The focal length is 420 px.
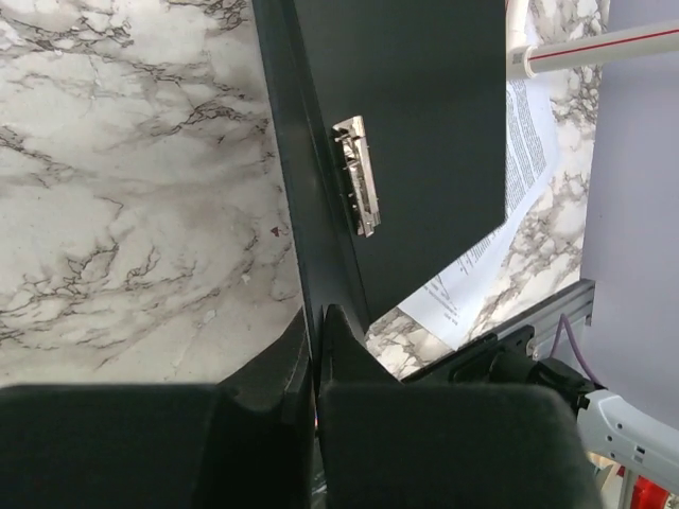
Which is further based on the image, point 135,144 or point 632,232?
point 632,232

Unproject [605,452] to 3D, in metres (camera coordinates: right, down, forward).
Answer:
(0.286, 0.210, 0.448)

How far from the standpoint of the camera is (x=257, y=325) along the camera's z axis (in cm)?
35.2

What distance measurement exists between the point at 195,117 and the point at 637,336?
0.799 meters

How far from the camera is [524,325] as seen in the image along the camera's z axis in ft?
2.105

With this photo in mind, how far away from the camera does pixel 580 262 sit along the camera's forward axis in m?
0.735

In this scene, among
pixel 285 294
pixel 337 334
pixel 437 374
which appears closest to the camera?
pixel 337 334

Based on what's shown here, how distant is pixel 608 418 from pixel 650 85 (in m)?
0.498

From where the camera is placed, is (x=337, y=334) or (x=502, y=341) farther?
(x=502, y=341)

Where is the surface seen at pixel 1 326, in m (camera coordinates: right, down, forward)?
(-0.206, 0.040, 0.248)

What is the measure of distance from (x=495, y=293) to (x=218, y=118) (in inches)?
17.41

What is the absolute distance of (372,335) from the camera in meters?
0.449

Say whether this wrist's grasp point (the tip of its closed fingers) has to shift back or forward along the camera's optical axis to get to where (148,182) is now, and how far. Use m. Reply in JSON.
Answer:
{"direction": "forward", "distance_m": 0.131}

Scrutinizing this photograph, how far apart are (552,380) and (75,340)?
0.506 metres

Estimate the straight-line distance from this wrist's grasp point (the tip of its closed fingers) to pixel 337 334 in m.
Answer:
0.040

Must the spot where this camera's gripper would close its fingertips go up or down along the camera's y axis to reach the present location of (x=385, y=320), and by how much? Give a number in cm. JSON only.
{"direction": "down", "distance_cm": 4.8}

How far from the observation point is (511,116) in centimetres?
51.9

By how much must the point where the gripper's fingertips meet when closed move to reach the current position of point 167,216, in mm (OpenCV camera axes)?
(-118, -49, 143)

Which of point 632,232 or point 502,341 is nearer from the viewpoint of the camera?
point 502,341

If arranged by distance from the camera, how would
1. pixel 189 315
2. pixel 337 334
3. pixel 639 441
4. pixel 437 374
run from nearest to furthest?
pixel 337 334 → pixel 189 315 → pixel 639 441 → pixel 437 374

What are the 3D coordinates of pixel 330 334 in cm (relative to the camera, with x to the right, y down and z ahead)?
(-0.3, 2.0, 11.0)

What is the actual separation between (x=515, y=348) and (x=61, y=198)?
59.5cm

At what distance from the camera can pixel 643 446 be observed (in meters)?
0.418

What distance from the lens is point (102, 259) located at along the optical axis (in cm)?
27.4

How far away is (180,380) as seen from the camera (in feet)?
1.073

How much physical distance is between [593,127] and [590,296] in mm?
308

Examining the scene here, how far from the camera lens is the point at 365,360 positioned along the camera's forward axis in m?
0.091
